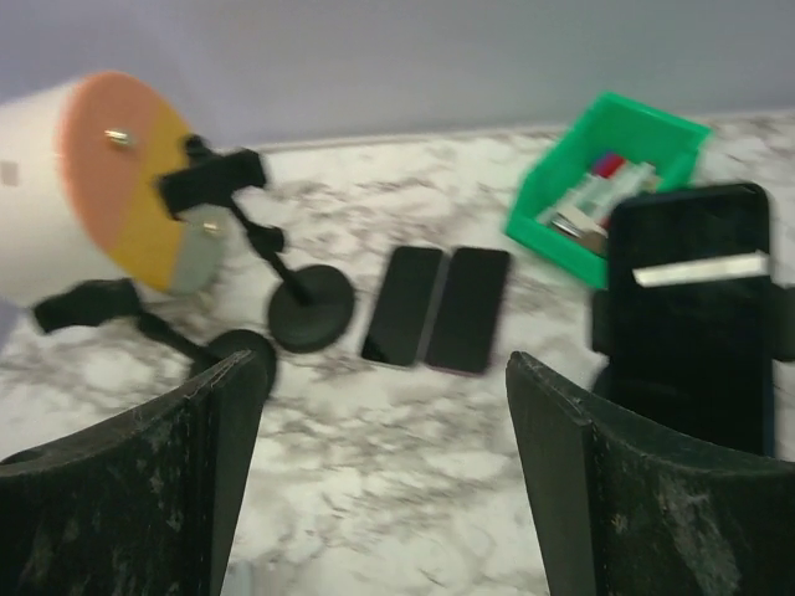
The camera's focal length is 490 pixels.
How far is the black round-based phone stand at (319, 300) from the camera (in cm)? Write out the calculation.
Actual span: about 10.5 cm
Opposite edges: (278, 342), (344, 276)
Span in pixels = sqrt((344 - 278)^2 + (342 - 276)^2) = 93 px
Distance from the camera = focal length * actual span / span in pixels = 490 * 10.5 / 93 = 55.3 cm
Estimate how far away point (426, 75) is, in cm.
58.6
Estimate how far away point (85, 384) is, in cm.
60.5
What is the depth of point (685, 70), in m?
0.526
